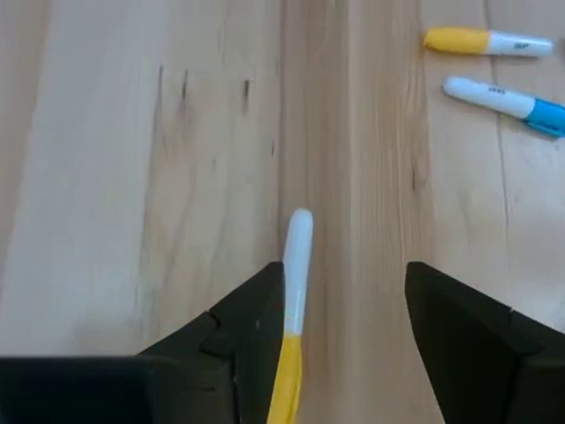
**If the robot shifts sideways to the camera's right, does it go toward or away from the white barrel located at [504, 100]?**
toward

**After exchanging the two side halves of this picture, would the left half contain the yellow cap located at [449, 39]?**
yes

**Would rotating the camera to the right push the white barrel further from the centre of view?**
no

